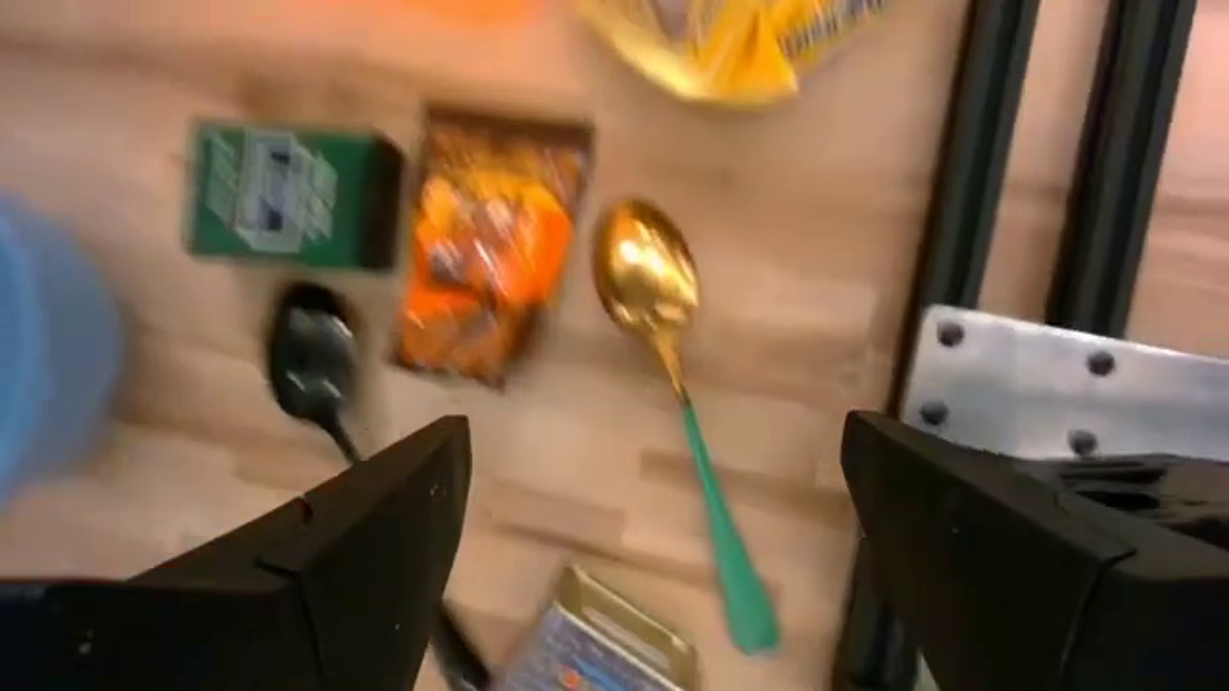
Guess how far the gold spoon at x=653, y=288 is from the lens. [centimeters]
Roughly 25.8 cm.
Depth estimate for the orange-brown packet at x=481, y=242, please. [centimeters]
Roughly 26.1 cm.
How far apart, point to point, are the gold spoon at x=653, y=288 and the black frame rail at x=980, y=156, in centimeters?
Roughly 13.7 cm.
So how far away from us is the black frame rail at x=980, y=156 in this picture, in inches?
Roughly 9.5 in.
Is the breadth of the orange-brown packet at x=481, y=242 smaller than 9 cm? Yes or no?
Yes.
